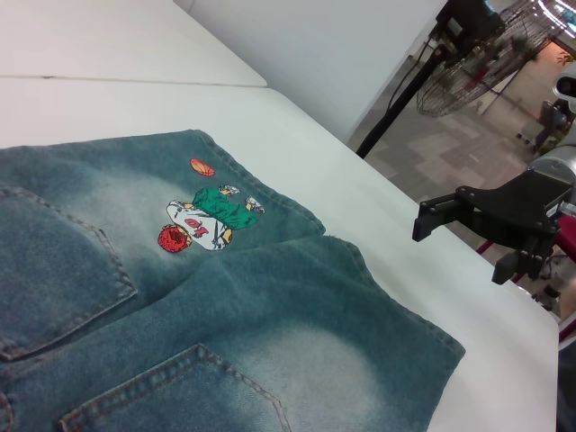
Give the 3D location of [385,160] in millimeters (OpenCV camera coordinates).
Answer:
(575, -322, 3042)

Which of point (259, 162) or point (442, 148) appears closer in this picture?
point (259, 162)

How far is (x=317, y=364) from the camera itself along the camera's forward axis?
39.4cm

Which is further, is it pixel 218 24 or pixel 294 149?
pixel 218 24

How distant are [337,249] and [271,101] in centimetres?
41.9

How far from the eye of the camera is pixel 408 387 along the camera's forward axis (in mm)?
436

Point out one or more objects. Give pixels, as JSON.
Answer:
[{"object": "fan stand", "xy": [405, 90]}]

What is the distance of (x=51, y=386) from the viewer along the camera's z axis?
0.250 meters

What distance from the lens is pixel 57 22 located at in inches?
25.84

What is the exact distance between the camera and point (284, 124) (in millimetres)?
809

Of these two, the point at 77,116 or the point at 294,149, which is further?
the point at 294,149

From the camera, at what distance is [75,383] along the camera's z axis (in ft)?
0.854

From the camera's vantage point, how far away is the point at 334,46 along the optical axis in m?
0.940

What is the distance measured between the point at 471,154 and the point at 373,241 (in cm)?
377.7

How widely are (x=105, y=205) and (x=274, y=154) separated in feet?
1.070

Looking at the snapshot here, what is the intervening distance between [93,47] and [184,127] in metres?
0.158

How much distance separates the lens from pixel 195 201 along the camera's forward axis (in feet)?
1.596

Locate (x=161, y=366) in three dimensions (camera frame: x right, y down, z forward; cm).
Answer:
(-6.6, 8.2, 30.3)
